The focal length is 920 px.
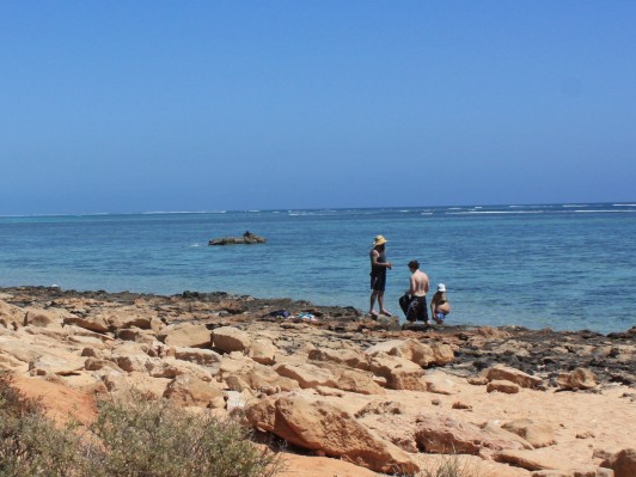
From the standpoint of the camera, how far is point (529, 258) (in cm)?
3392

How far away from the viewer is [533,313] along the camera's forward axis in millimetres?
19233

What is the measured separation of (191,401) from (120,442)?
10.5ft

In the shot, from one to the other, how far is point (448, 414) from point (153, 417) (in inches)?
182

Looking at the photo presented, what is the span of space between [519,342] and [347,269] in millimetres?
15777

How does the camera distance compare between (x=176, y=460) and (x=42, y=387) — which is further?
(x=42, y=387)

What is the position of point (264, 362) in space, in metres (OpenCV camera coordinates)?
(-0.66, 1.53, 11.27)

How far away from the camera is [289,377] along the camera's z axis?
31.5ft

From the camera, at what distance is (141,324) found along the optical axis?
14026mm

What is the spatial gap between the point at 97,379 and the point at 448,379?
14.1 feet

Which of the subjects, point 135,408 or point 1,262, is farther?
point 1,262

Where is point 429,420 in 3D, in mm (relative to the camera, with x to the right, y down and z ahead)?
(887, 1469, 7606)

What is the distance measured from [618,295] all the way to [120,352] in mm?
14555

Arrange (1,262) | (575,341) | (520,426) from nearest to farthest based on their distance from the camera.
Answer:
(520,426), (575,341), (1,262)

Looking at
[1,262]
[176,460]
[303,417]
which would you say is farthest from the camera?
[1,262]

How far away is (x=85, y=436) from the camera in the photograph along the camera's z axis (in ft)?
19.1

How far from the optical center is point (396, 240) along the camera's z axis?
53.4m

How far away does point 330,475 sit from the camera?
5958 mm

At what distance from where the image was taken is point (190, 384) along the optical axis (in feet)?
26.3

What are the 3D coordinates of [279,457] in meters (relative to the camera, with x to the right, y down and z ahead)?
(-0.25, 1.37, 5.77)

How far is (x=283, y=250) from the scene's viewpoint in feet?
144

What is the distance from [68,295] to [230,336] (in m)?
11.4

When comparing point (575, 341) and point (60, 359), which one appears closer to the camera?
point (60, 359)
